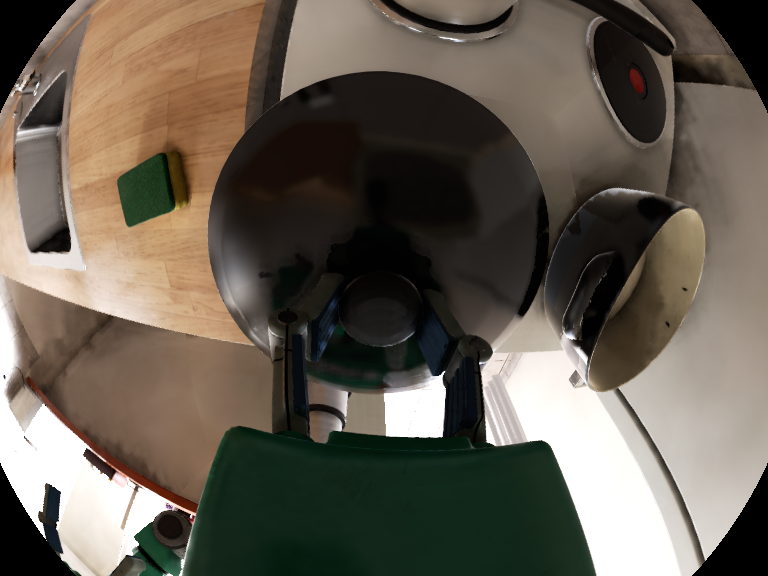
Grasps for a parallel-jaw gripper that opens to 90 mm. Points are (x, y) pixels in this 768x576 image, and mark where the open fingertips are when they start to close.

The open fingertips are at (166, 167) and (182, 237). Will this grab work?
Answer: No

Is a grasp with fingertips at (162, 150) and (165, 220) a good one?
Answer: Yes

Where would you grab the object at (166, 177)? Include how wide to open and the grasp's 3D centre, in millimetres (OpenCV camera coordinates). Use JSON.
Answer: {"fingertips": [[149, 154], [163, 223]], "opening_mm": 86, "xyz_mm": [-262, -113, 191]}

